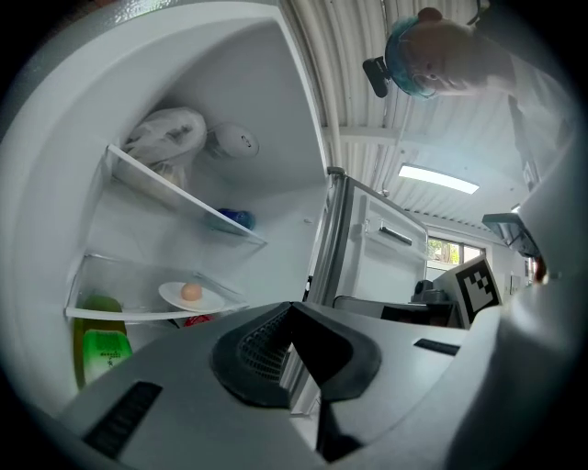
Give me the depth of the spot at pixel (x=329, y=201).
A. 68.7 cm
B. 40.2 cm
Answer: B. 40.2 cm
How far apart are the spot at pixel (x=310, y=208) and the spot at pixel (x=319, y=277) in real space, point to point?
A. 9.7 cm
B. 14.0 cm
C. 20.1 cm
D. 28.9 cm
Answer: C. 20.1 cm
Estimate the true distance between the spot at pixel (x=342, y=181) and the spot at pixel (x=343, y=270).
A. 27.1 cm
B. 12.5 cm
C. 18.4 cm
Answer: A. 27.1 cm
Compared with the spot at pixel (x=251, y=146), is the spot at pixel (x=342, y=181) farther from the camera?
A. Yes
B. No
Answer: A. Yes
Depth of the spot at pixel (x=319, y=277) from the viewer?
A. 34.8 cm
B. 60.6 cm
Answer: A. 34.8 cm
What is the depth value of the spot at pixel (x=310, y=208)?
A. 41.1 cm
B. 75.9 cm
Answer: A. 41.1 cm
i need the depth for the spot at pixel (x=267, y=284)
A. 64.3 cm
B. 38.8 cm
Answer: B. 38.8 cm
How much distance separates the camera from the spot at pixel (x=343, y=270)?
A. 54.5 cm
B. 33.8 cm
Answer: B. 33.8 cm
